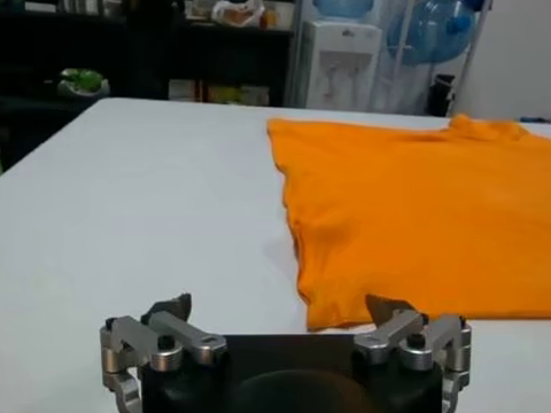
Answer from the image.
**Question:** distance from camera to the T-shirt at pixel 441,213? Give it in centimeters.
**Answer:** Approx. 39.1 cm

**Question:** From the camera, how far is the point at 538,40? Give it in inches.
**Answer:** Approx. 82.5 in

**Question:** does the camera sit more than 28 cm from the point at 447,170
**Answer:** Yes

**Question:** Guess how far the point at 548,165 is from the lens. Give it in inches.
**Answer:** Approx. 21.3 in

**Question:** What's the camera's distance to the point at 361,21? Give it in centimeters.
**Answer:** Approx. 170.2 cm

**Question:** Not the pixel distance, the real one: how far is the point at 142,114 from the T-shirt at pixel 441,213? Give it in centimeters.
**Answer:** Approx. 47.1 cm

